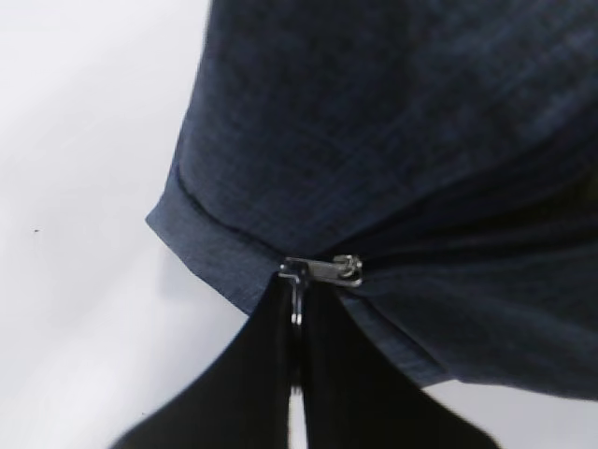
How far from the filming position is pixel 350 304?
130 mm

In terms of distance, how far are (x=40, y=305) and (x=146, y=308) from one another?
38 millimetres

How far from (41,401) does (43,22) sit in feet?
0.525

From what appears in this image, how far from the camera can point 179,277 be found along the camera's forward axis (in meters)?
0.191

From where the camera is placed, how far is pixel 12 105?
195 mm

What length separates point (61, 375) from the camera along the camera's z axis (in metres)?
0.172

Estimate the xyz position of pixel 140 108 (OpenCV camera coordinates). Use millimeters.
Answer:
(-72, -44, 207)

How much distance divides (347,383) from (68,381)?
0.468ft

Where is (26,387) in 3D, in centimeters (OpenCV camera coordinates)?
(-10.0, 6.6, 16.9)

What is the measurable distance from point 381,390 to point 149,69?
0.189 metres

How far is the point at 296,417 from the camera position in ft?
0.613

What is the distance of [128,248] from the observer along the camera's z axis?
0.190 meters

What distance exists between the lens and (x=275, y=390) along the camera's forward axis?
7.0 cm

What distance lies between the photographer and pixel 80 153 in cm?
19.6

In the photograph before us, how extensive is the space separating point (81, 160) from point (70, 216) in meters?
0.025

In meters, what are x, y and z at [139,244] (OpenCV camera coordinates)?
(-0.067, 0.015, 0.191)

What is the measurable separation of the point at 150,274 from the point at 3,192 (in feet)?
0.218

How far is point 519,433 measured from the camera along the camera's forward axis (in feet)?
0.676
